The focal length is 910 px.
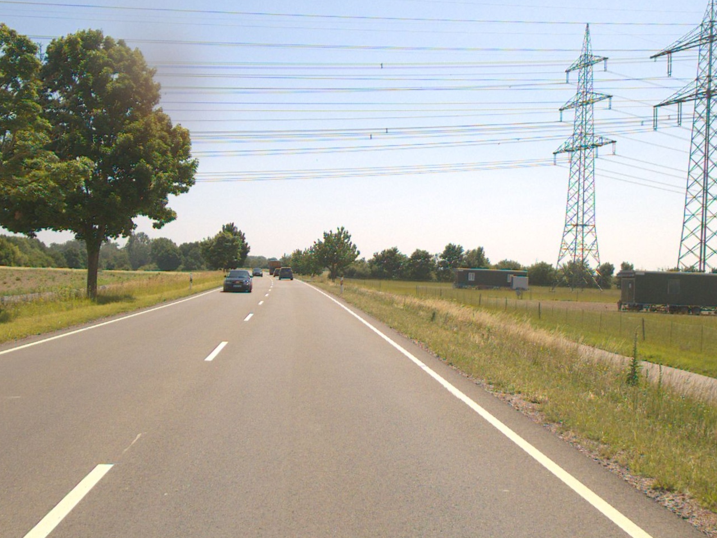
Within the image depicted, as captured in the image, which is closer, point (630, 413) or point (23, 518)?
point (23, 518)

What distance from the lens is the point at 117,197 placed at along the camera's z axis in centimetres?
3585

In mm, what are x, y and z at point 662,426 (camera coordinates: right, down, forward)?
(3337, 1645, 10096)

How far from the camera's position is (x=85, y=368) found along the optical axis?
13.3 m

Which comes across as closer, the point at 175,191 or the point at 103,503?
the point at 103,503

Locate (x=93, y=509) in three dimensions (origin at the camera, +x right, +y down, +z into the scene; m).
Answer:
(-1.69, 1.46, 5.74)

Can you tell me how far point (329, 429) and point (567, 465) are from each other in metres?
2.41

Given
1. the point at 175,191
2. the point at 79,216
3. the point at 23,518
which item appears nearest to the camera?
the point at 23,518

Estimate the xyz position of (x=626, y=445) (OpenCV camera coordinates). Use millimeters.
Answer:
(2510, 1573, 8609)

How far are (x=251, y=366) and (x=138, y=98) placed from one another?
87.8ft

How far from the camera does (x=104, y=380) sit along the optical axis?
1197 centimetres

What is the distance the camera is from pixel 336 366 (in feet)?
47.0

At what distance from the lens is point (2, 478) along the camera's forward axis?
21.1ft

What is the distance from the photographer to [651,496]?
6382mm

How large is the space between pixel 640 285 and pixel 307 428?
74715mm

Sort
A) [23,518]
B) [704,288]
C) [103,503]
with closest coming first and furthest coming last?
[23,518] < [103,503] < [704,288]

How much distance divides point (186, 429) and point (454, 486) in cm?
301

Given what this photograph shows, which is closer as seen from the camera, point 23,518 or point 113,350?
point 23,518

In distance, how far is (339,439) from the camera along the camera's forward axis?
8.20m

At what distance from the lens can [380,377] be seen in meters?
13.0

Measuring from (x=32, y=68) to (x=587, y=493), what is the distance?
64.7 ft

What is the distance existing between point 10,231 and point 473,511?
127 ft

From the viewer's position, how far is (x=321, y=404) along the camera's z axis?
33.7 ft
